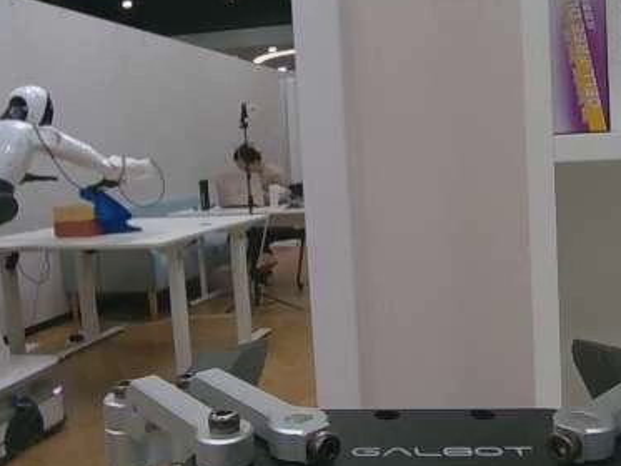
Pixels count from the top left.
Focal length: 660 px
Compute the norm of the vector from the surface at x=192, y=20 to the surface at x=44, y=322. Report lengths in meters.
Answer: 3.659 m
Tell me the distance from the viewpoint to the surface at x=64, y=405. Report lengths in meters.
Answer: 3.057 m
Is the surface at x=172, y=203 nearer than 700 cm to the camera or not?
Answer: yes
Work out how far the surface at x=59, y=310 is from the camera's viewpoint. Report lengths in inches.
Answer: 176.3 in
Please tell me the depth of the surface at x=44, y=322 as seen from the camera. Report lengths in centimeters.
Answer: 435.8 cm
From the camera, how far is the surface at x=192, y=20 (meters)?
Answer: 6.761 m
